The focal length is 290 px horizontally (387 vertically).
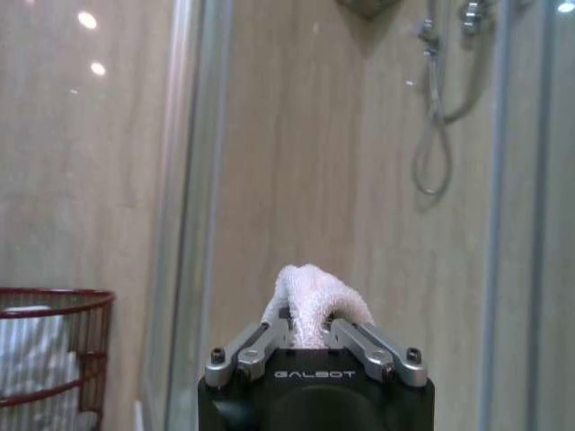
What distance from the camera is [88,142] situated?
0.89 m

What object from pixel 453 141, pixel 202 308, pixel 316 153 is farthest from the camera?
pixel 316 153

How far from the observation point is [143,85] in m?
0.97

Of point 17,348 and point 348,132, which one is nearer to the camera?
point 17,348

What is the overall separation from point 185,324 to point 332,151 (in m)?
0.93

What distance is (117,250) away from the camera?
3.040 ft

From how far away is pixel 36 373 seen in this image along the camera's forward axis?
0.67 m

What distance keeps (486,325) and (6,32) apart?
1.27 metres

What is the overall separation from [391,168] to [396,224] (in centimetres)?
19.0

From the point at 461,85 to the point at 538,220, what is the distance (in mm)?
445

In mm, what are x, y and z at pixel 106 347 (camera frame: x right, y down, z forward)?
(-561, 290, 875)

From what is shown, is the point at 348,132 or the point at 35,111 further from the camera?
the point at 348,132

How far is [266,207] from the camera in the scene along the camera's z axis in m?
1.18

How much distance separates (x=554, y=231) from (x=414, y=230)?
412mm

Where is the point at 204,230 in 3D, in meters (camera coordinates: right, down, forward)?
(-0.181, 0.016, 0.606)

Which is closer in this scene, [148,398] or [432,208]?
[148,398]

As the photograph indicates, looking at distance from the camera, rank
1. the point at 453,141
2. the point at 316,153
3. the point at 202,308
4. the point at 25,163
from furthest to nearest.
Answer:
the point at 316,153, the point at 453,141, the point at 25,163, the point at 202,308

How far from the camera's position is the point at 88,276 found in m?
0.89

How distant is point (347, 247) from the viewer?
1.37 metres

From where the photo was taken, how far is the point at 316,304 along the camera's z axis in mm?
182

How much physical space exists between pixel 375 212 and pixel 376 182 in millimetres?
101

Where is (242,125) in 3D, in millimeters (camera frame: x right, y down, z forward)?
(-191, -276, 1132)

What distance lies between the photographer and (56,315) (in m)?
0.70
